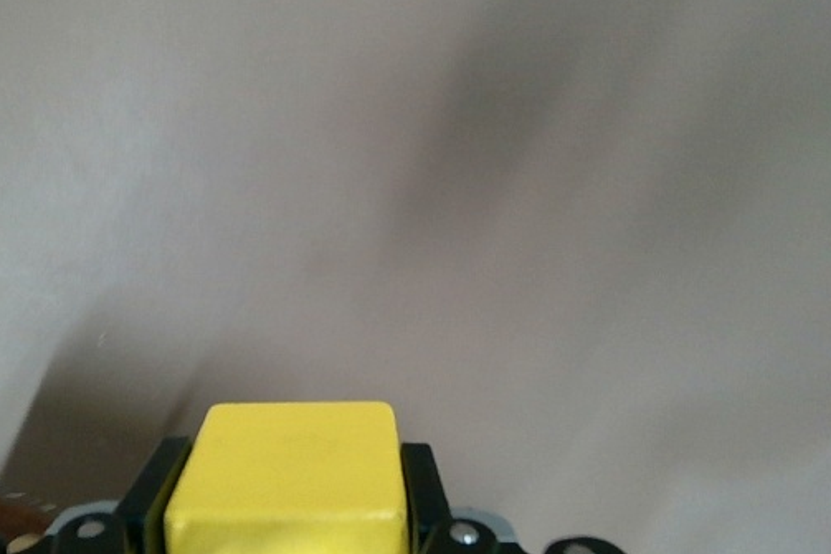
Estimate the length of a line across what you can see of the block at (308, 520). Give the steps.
True span ≈ 4.7 cm
Opposite edges: (166, 520), (405, 520)
Apparent span = 405 - 166 = 239 px
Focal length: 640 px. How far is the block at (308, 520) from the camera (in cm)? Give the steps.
Depth = focal length * true span / apparent span = 640 * 4.7 / 239 = 12.6 cm
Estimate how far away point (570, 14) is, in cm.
43.2
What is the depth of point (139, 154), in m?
0.43
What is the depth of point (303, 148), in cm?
43.6
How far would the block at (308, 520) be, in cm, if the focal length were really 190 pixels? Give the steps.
Depth = focal length * true span / apparent span = 190 * 4.7 / 239 = 3.7 cm
